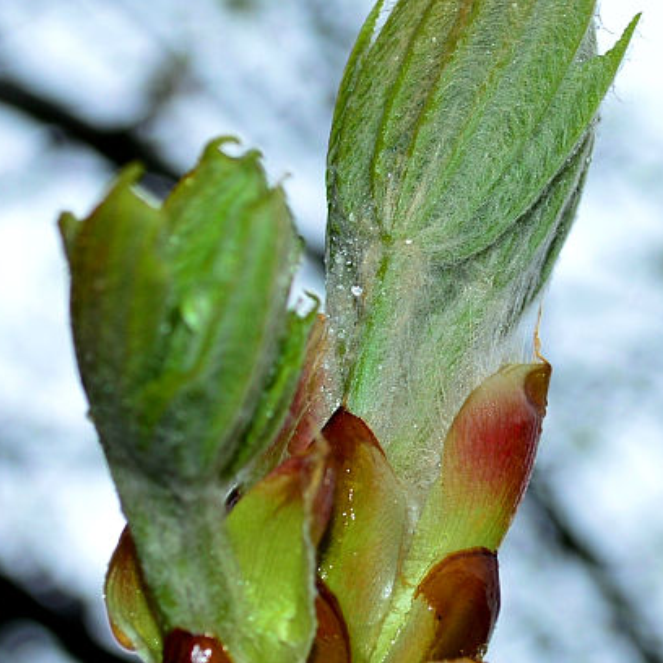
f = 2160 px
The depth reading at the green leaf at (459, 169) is 15.3 centimeters.
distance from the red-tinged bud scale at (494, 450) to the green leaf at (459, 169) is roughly 2.0 centimeters
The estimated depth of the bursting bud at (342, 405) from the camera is 15.4 centimeters.
